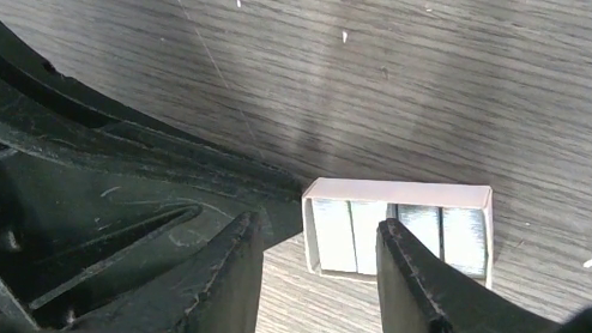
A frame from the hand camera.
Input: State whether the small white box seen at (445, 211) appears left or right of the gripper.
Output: I'd say right.
